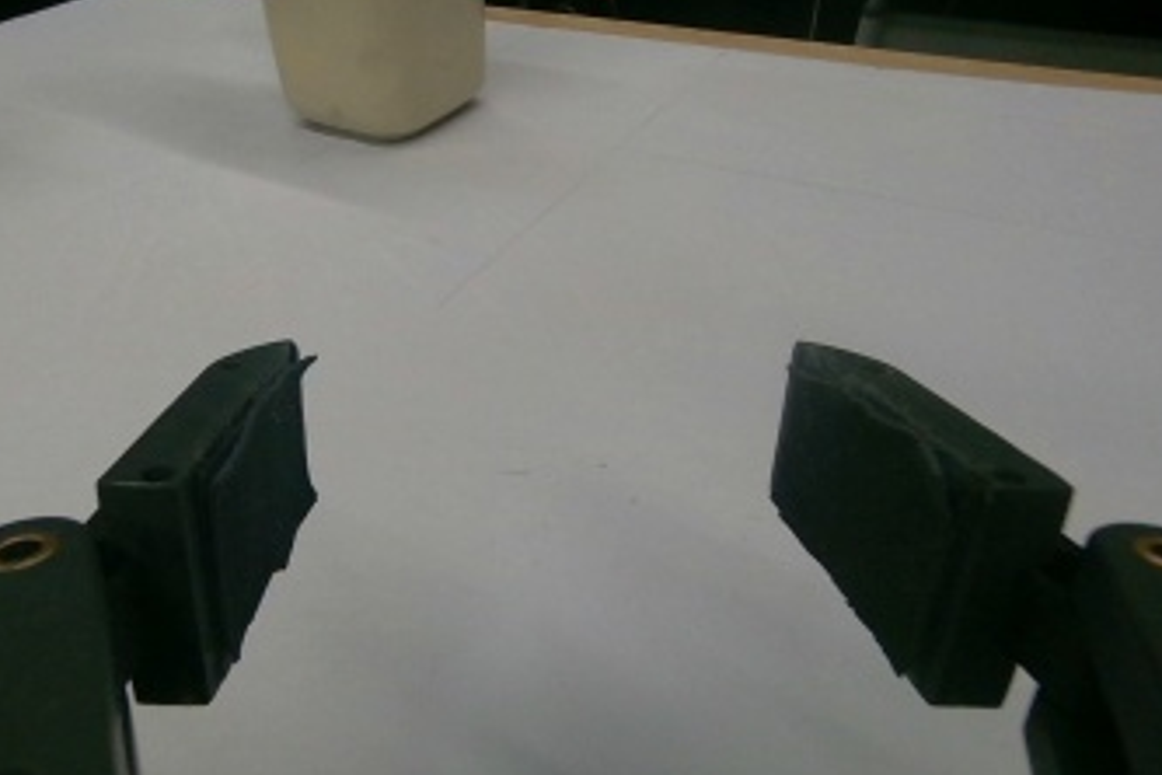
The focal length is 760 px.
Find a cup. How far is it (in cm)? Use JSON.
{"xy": [375, 36], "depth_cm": 30.8}
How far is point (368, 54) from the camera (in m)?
0.31
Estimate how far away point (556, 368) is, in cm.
21.5
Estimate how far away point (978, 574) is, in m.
0.07
